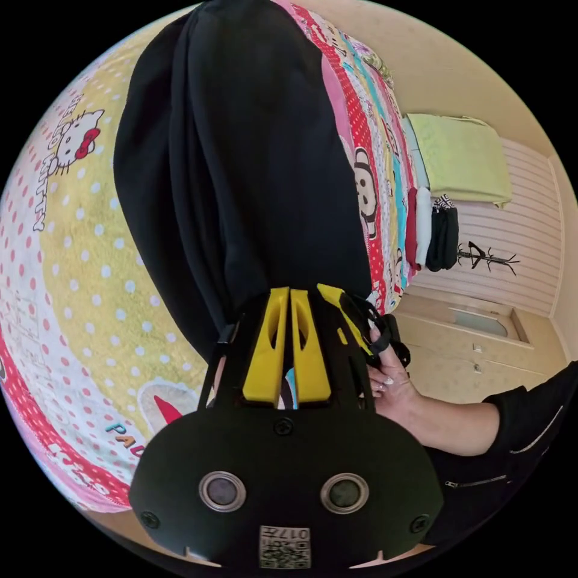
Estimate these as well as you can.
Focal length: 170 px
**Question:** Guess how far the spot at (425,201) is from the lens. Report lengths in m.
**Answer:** It's roughly 0.515 m from the lens.

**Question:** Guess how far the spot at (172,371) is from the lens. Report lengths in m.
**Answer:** It's roughly 0.107 m from the lens.

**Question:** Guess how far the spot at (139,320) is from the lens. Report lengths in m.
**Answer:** It's roughly 0.088 m from the lens.

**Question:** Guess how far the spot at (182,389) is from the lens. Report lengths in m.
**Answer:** It's roughly 0.114 m from the lens.

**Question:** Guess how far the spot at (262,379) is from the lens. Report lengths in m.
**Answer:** It's roughly 0.066 m from the lens.

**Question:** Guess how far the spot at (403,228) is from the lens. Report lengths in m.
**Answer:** It's roughly 0.540 m from the lens.

